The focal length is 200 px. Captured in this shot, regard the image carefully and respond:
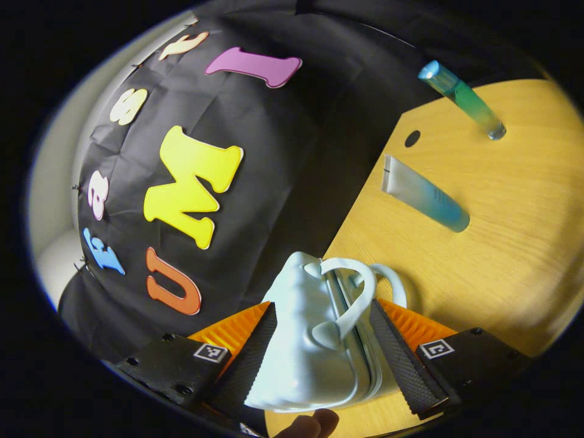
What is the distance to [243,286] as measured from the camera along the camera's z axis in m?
0.558

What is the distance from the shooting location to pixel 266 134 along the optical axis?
0.437 m

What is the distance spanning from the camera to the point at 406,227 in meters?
0.276

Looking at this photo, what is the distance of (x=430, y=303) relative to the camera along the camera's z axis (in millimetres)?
165

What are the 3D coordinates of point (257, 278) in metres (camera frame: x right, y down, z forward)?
(-0.108, 0.201, 0.548)

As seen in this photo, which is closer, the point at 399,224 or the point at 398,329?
the point at 398,329

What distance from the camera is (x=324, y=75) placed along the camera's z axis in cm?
37.9

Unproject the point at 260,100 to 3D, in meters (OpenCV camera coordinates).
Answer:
(-0.099, -0.346, 0.408)

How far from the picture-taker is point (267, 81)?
1.257 ft

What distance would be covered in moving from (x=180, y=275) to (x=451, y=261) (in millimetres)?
735

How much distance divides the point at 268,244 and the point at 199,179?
276mm

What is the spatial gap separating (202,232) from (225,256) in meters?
0.103

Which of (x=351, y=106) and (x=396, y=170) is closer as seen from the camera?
(x=396, y=170)

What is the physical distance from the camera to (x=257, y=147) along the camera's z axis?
0.448m

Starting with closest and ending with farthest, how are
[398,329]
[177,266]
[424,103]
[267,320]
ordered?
[398,329] < [267,320] < [424,103] < [177,266]

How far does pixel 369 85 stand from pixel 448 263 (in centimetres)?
53.2

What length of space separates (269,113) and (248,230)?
350 mm

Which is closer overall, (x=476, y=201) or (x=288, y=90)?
(x=476, y=201)

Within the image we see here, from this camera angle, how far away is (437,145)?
262 millimetres

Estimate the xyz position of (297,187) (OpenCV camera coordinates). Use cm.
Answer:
(1.1, -9.0, 47.3)

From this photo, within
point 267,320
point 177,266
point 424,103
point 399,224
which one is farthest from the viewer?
point 177,266

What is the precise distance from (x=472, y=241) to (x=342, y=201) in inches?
14.12

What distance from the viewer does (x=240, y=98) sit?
40.9 cm
